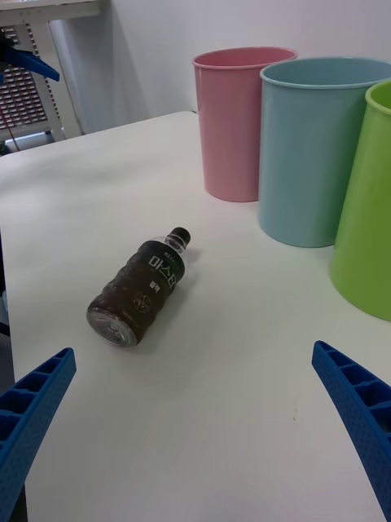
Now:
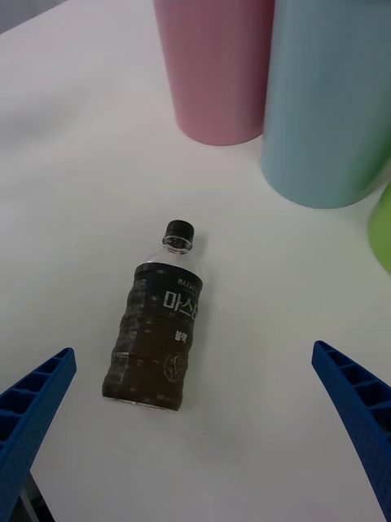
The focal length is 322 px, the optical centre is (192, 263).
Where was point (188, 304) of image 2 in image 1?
[167, 269]
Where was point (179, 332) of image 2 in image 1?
[154, 282]
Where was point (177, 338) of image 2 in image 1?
[151, 286]
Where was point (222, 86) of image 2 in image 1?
[234, 156]
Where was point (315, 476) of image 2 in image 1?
[233, 419]
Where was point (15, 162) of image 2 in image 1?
[86, 194]
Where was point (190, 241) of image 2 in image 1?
[185, 242]
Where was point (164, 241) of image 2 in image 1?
[167, 236]
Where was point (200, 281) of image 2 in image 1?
[183, 264]
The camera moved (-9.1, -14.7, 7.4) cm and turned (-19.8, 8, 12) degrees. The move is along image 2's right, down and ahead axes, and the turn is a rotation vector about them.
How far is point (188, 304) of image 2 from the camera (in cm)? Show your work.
Same point in image 1: (167, 269)
Lens distortion: small
Corrected for the turn = (167, 269) rotated by (19.8, -8, -12) degrees = (108, 164)
Disparity in y = 164 - 304 = -140 px
Pixels from centre = 164 - 263 = -99 px
Depth = (focal length * move down - pixels from centre * move ahead) / disparity = (322 * (-14.7) - (-99) * 7.4) / (-140) = (-4733.4 - (-732.6)) / (-140) = -4000.8 / (-140) = 28.6 cm
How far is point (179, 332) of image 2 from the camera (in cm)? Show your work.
Same point in image 1: (154, 282)
Lens distortion: small
Corrected for the turn = (154, 282) rotated by (19.8, -8, -12) degrees = (98, 181)
Disparity in y = 181 - 332 = -151 px
Pixels from centre = 181 - 263 = -82 px
Depth = (focal length * move down - pixels from centre * move ahead) / disparity = (322 * (-14.7) - (-82) * 7.4) / (-151) = (-4733.4 - (-606.8)) / (-151) = -4126.6 / (-151) = 27.3 cm
